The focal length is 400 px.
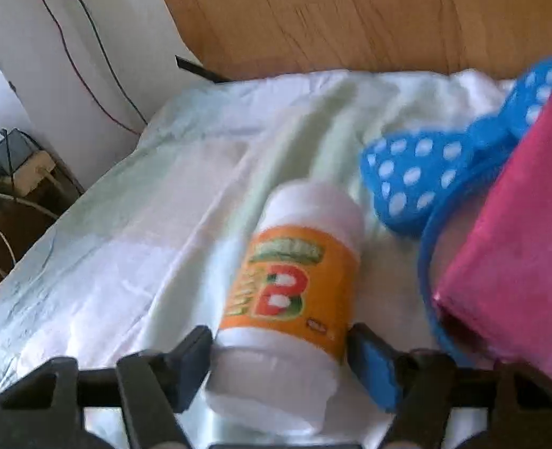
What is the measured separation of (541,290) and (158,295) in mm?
190

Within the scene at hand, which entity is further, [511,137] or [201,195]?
[201,195]

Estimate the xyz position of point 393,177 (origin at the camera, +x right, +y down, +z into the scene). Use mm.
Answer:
(63, -25, 204)

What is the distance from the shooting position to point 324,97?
1.048 feet

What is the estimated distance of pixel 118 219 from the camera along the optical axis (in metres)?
0.351

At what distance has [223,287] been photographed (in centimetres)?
20.5

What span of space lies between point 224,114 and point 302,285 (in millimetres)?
328

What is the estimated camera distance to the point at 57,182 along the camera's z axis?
1.780 ft

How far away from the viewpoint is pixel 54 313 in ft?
0.929

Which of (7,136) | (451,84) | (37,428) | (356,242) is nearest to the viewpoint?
(37,428)

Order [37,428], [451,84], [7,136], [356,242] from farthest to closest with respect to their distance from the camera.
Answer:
[7,136] → [451,84] → [356,242] → [37,428]

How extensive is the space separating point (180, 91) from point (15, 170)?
276mm

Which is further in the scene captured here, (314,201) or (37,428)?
(314,201)

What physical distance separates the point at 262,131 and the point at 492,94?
7.86 inches

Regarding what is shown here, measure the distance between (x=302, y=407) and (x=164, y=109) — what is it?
0.493m

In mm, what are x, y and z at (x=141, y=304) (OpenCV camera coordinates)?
(-88, 52, 245)

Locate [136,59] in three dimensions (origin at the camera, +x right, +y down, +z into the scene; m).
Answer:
(-0.203, -0.241, 0.514)

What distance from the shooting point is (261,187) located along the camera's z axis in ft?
0.825

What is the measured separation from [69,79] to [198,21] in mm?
258

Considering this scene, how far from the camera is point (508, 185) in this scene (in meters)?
0.116

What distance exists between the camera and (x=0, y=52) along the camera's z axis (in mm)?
434

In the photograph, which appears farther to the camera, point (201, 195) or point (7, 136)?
point (7, 136)

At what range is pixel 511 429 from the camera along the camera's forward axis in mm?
54
